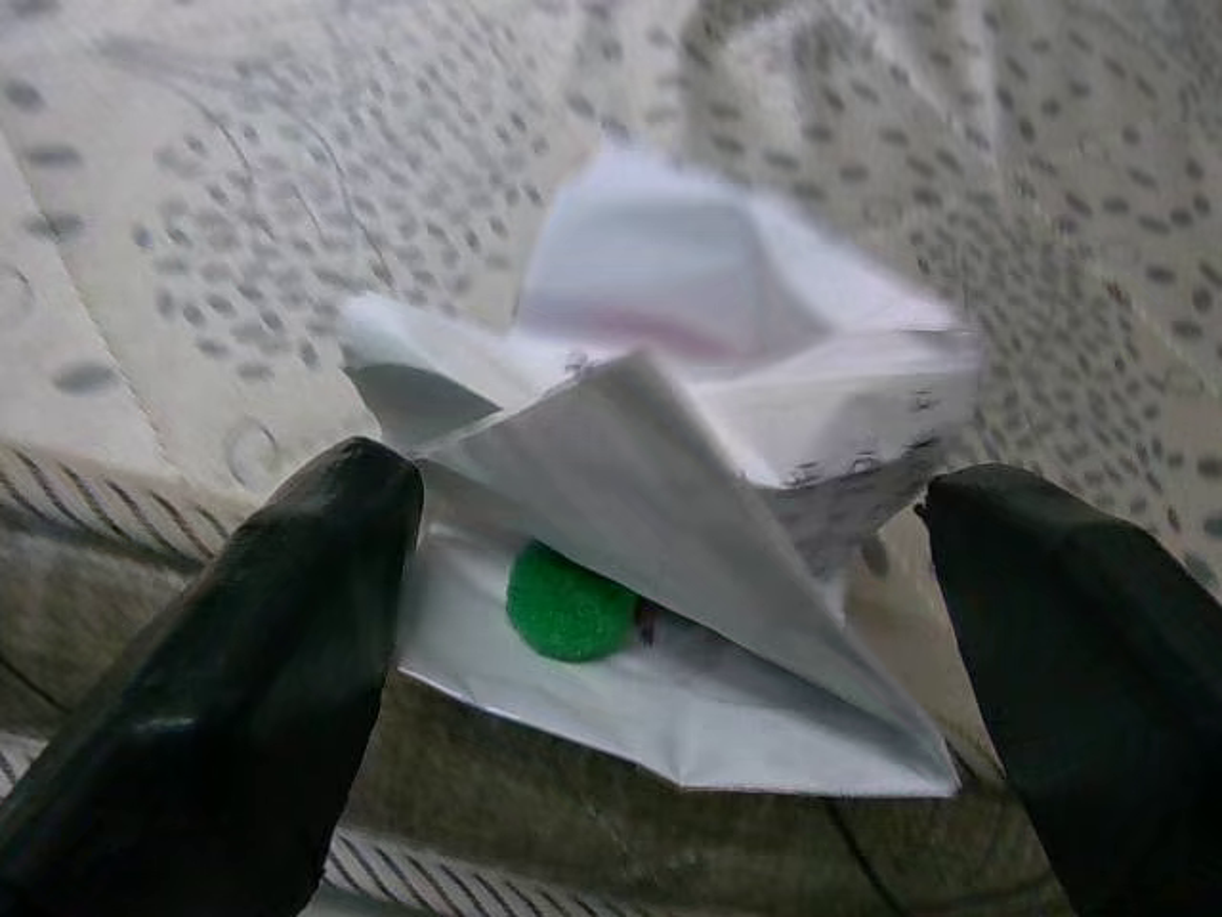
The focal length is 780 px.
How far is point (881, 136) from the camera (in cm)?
19.5
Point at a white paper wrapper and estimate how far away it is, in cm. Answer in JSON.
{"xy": [715, 396], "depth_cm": 9.3}
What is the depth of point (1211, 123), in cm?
23.3
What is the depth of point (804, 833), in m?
0.13
